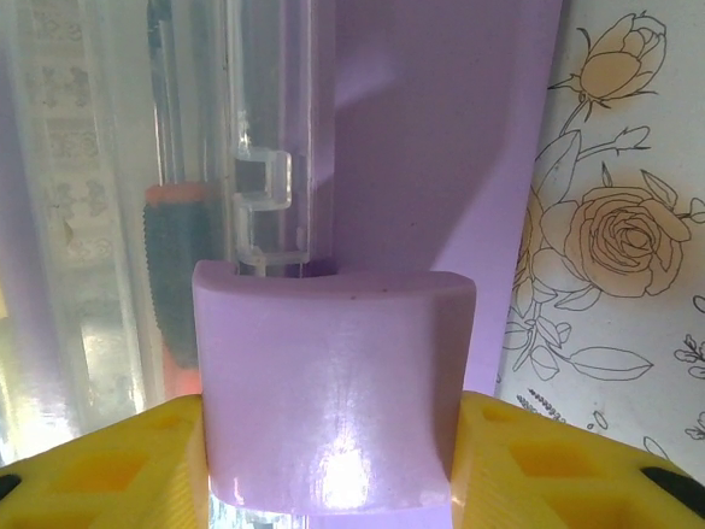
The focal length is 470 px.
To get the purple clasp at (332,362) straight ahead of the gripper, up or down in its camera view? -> Up.
